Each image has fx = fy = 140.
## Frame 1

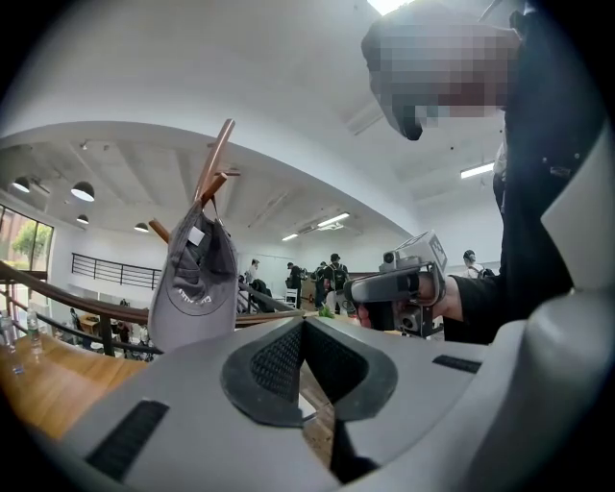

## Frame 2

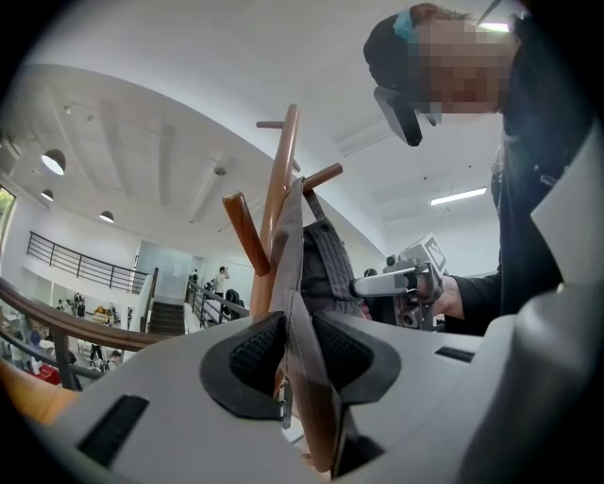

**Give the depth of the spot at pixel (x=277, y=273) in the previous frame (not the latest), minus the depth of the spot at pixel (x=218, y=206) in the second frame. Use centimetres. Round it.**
261 cm

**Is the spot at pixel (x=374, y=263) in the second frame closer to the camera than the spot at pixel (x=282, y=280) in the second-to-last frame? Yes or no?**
Yes

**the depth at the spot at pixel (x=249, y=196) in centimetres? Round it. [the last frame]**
227 cm

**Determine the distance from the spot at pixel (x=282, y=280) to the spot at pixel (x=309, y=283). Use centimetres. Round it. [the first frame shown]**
127 cm

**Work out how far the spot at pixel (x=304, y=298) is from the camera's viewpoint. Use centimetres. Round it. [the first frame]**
483 cm

